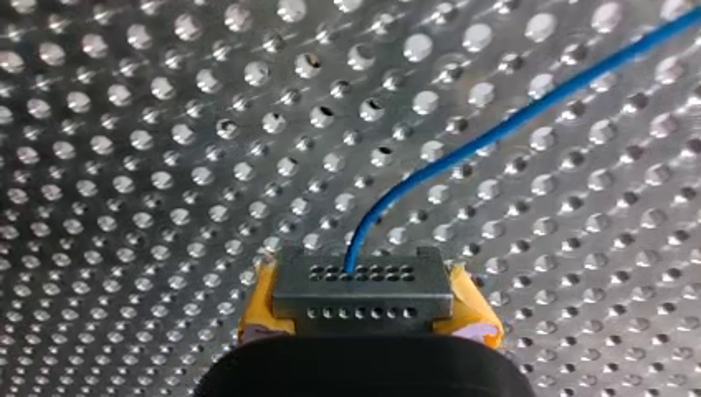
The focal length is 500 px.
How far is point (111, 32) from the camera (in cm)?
18.6
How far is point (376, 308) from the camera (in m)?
0.12
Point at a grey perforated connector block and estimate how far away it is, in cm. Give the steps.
Position in the image: (387, 300)
Opposite edges: (273, 291), (450, 291)
Apparent size = 450 - 273 = 177 px
Physical size ≈ 4.3 cm
Distance = focal length * physical size / apparent size = 500 * 4.3 / 177 = 12.1 cm
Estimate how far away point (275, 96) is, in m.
0.19
